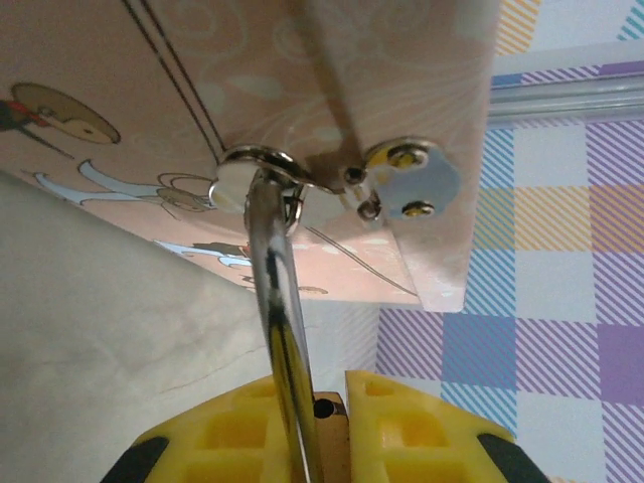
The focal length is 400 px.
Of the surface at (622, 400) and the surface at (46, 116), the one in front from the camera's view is the surface at (46, 116).
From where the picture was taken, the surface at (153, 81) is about 0.042 m away.
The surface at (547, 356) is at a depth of 0.476 m.
